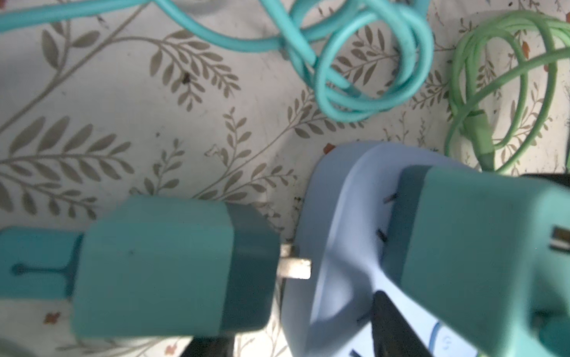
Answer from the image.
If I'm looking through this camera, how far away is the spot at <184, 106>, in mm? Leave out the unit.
98
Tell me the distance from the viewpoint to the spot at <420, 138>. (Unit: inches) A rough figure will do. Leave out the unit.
5
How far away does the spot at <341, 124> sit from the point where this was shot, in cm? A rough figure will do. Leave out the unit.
12
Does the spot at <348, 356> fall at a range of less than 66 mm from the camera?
no
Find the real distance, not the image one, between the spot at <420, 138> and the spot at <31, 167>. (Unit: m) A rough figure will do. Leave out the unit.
0.16
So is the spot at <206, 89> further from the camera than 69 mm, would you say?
yes
